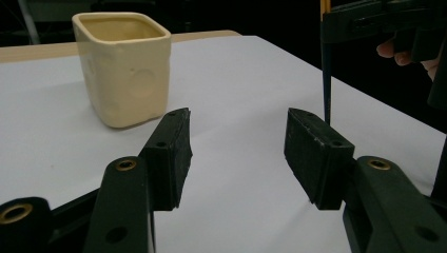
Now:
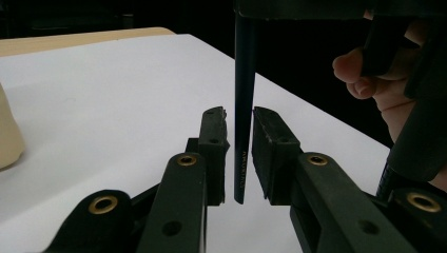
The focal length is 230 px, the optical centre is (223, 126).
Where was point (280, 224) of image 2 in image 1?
hidden
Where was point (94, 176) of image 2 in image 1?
[207, 131]
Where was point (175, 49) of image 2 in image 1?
[245, 48]
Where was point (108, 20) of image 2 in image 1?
[173, 26]
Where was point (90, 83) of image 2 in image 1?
[189, 70]
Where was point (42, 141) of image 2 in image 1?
[169, 105]
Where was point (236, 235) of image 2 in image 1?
hidden
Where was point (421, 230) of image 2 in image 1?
on the gripper
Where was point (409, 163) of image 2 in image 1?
out of view
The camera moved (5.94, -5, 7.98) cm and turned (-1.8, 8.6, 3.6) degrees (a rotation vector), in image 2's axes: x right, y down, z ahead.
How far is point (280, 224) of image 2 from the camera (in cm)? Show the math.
In image 1: hidden, so can't triangulate
Estimated depth ≈ 23.5 cm
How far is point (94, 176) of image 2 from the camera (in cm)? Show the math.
In image 1: (207, 131)
Lens distortion: small
Without the rotation = (207, 131) rotated by (1.8, -8.6, -3.6) degrees = (172, 126)
Disparity in x = 172 − 94 = 78 px
Pixels from centre = 172 − 223 = -51 px
Depth = (focal length × move right − pixels from centre × move ahead) / disparity = (230 × 5.94 − (-51) × 7.98) / 78 = (1366.2 − (-406.98)) / 78 = 1773.18 / 78 = 22.7 cm
